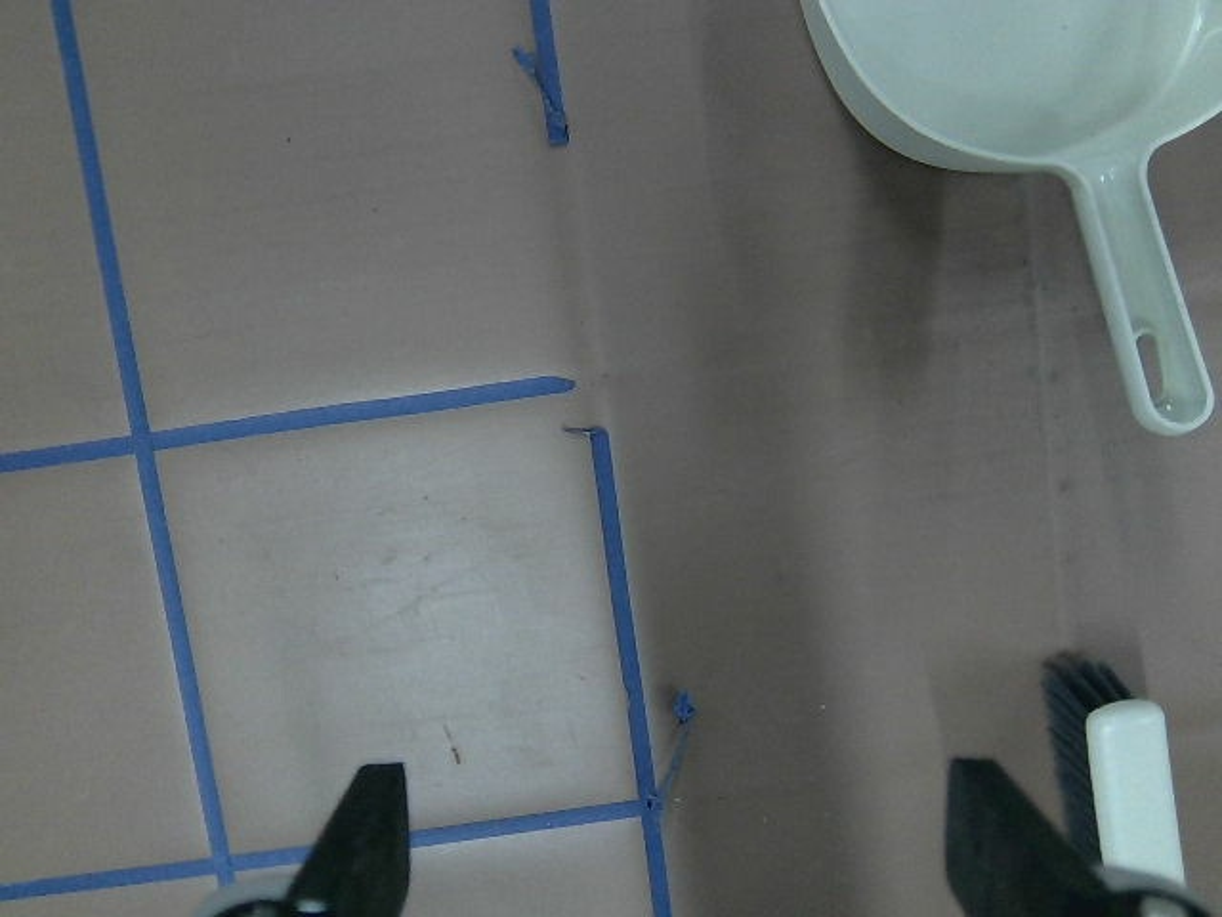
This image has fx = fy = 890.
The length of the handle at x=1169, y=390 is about 0.13 metres.
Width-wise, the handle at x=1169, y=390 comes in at 0.03 metres.
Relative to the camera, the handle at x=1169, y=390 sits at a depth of 0.39 metres.
